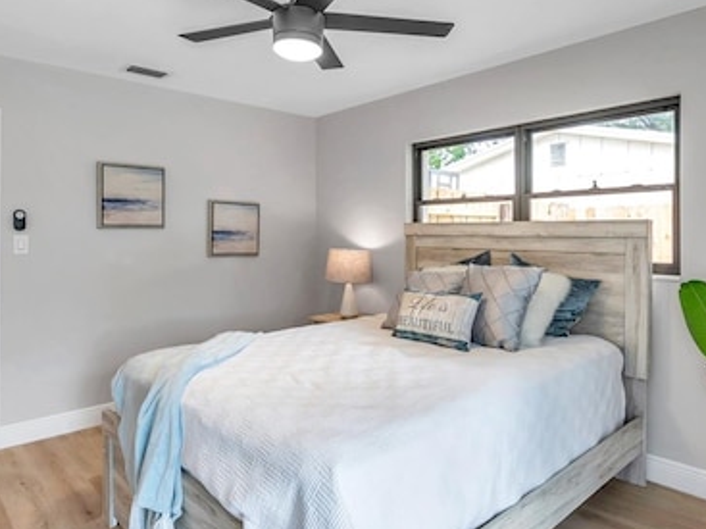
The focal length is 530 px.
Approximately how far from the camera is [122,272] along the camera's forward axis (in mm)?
3922

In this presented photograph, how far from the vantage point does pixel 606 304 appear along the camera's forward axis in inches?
116

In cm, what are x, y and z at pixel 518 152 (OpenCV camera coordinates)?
(112, -76, 351)

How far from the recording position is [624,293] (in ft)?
9.46

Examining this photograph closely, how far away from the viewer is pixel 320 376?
2224mm

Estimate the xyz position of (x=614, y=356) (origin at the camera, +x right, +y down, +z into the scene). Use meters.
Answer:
(1.36, 0.47, 2.77)

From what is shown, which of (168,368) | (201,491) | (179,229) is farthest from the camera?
(179,229)

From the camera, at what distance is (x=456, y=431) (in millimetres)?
1755

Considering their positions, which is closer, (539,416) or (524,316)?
(539,416)

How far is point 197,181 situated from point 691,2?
11.4ft

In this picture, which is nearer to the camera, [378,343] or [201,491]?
[201,491]

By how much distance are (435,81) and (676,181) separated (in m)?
1.83

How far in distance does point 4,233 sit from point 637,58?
3.97 m

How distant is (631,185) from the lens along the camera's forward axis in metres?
3.03

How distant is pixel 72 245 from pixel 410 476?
3.07 m

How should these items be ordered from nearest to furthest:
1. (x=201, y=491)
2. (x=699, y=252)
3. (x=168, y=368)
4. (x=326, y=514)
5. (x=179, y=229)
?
(x=326, y=514) → (x=201, y=491) → (x=168, y=368) → (x=699, y=252) → (x=179, y=229)

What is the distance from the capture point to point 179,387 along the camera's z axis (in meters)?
2.01

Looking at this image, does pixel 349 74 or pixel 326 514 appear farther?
pixel 349 74

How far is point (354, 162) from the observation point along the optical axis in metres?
4.66

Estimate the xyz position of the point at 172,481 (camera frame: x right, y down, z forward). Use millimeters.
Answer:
(-624, 746, 1895)

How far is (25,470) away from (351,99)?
11.3 ft

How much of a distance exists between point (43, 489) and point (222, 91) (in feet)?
9.61

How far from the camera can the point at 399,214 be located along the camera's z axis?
429 centimetres
